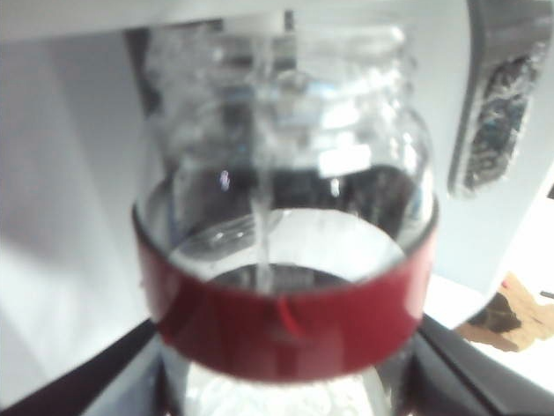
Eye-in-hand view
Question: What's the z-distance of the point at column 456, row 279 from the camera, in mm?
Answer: It's roughly 278 millimetres from the lens.

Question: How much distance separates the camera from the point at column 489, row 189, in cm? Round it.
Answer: The point at column 489, row 189 sits about 22 centimetres away.

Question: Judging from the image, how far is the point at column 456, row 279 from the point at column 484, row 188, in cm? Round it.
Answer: Roughly 8 centimetres in a straight line.

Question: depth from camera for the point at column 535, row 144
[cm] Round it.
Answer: 20 centimetres from the camera.

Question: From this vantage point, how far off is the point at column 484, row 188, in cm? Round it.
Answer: 22 centimetres, roughly.

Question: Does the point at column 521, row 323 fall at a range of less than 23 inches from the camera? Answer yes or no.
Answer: Yes

